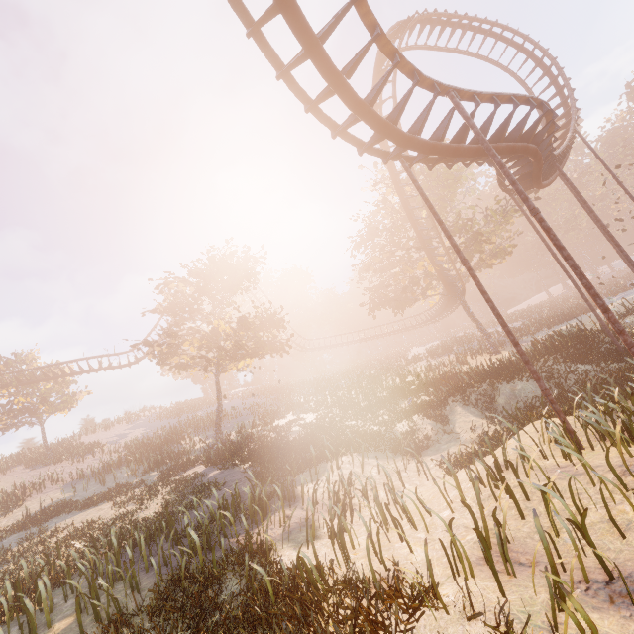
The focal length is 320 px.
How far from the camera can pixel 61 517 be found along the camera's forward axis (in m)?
18.4

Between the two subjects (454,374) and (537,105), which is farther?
(454,374)

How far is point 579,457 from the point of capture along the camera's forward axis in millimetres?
5414

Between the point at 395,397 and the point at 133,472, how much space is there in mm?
20687

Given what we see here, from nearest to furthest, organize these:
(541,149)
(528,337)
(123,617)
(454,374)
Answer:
(123,617), (541,149), (454,374), (528,337)

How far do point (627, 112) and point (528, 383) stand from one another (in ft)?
267

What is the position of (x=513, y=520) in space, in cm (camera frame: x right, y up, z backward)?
(359, -372, -579)

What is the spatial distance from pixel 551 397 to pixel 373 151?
8.37 metres

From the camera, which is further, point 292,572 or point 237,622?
point 292,572

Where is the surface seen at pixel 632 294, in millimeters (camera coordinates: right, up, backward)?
(30093, 2126, -30234)

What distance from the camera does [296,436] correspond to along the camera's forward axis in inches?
832

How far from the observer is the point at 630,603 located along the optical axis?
361 cm

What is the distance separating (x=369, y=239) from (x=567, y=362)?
18278 mm

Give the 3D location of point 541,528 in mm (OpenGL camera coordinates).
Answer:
(2772, -2613, -3916)

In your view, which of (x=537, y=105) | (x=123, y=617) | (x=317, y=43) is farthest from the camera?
(x=537, y=105)

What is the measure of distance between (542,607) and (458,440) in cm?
993

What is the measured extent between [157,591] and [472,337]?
136 ft

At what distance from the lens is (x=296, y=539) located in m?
8.55

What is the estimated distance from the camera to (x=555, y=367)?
15.2 metres

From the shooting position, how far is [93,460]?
30.7m

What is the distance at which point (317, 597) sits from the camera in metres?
5.39

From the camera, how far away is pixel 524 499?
20.3 ft

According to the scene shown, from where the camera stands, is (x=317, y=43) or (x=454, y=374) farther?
(x=454, y=374)
